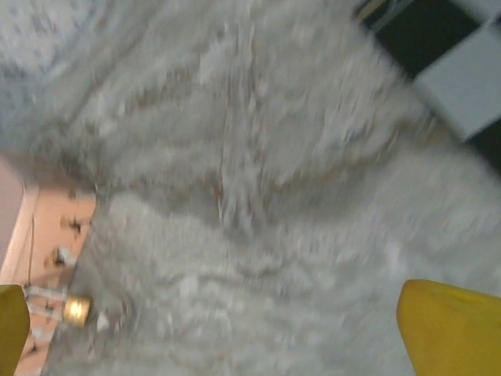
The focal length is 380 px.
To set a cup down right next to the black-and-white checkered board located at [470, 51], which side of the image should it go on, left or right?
Right
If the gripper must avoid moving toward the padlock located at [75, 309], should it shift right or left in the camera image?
Right
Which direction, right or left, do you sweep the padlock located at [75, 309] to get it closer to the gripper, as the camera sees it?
Right
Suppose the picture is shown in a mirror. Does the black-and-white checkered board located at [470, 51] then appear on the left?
Yes
